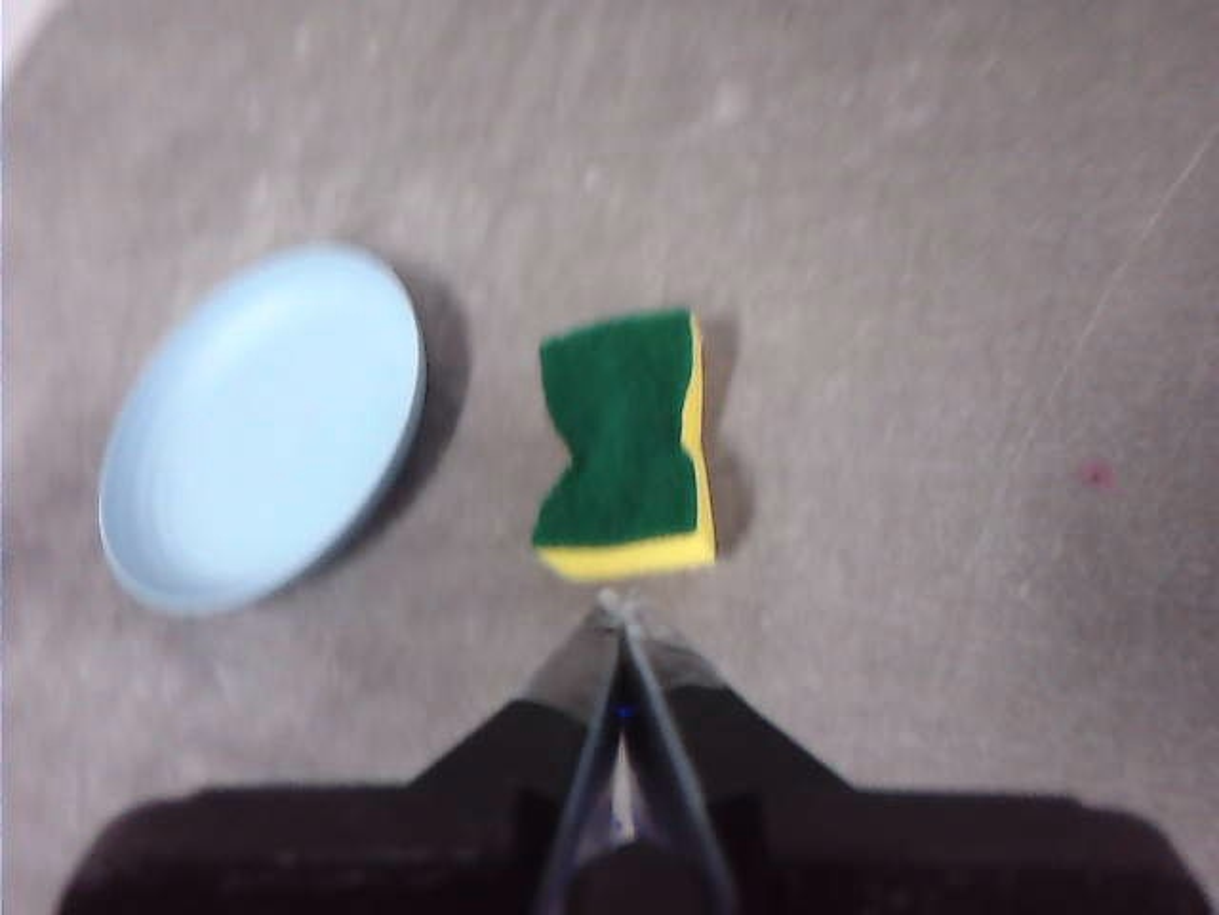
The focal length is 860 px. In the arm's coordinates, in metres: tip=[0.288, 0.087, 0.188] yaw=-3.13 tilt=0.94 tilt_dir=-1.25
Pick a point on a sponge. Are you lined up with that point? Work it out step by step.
Sponge: at (623, 513)
Going straight down, the gripper lands at: (827, 786)
Offset right in the image ~ -0.057 m
Offset up in the image ~ 0.090 m
Image right, in the arm's axes = (cos(yaw), sin(yaw)) = (cos(-3.13), sin(-3.13)) = (-1.000, -0.012)
Image up, in the arm's axes = (-sin(yaw), cos(yaw)) = (0.012, -1.000)
Move = offset right * image right + offset up * image up = -0.057 * (-1.000, -0.012) + 0.090 * (0.012, -1.000) = (0.058, -0.089) m
New position = tip + move = (0.288, 0.087) + (0.058, -0.089) = (0.346, -0.002) m
Distance to move = sqrt(0.058**2 + (-0.089)**2) = 0.106 m
Lined up (within 0.02 m)? 0.106 >= 0.02, so no
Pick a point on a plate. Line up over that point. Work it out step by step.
Plate: at (269, 424)
Going straight down, the gripper lands at: (827, 786)
Offset right in the image ~ -0.268 m
Offset up in the image ~ 0.186 m
Image right, in the arm's axes = (cos(yaw), sin(yaw)) = (cos(-3.13), sin(-3.13)) = (-1.000, -0.012)
Image up, in the arm's axes = (-sin(yaw), cos(yaw)) = (0.012, -1.000)
Move = offset right * image right + offset up * image up = -0.268 * (-1.000, -0.012) + 0.186 * (0.012, -1.000) = (0.270, -0.183) m
New position = tip + move = (0.288, 0.087) + (0.270, -0.183) = (0.558, -0.096) m
Distance to move = sqrt(0.270**2 + (-0.183)**2) = 0.326 m
Lined up to begin with (within 0.02 m)? 0.326 >= 0.02, so no
